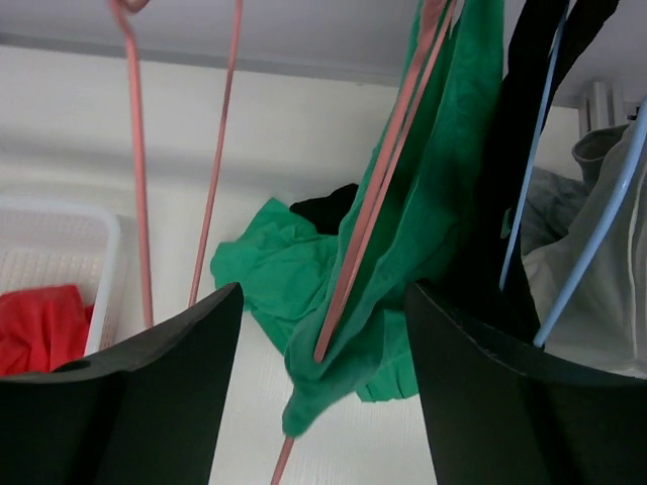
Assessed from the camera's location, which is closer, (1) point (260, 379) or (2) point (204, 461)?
(2) point (204, 461)

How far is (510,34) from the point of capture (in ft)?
1.688

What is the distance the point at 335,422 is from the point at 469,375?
0.450m

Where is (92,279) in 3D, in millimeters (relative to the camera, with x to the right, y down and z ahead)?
(-317, 43, 535)

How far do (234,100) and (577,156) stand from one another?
47.2 cm

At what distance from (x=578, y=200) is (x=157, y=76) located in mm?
651

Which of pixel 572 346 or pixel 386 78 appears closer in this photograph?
pixel 572 346

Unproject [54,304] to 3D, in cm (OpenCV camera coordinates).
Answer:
(-30.8, 6.5, 44.5)

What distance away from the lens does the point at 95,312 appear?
0.426 metres

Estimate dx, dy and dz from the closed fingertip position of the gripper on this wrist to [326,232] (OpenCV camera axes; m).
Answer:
(0.003, -0.037, 0.376)

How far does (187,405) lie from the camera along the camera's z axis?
9.5 cm

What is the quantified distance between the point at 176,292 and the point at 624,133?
539 mm

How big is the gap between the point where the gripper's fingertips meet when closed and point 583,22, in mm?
236

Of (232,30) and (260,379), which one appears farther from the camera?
(232,30)

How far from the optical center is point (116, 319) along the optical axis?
519 millimetres

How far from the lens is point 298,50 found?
60.0 centimetres

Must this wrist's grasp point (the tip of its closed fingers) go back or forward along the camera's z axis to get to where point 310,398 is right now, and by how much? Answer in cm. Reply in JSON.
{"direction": "forward", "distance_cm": 3.9}

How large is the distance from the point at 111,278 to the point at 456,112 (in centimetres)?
39.6

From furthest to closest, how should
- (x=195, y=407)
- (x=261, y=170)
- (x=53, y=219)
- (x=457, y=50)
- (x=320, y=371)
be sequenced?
(x=261, y=170), (x=53, y=219), (x=457, y=50), (x=320, y=371), (x=195, y=407)

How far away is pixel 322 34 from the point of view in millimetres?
564

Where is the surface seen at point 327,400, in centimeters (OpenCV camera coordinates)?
(0.1, 7.7, 19.8)

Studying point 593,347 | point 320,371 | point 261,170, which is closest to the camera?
point 320,371

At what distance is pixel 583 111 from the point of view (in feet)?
1.908

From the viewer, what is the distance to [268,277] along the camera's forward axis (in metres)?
0.485

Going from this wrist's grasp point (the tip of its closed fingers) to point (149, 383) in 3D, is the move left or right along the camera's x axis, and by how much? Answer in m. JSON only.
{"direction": "left", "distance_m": 0.032}

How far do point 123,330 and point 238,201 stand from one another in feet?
0.761

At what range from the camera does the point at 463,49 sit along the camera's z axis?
300mm
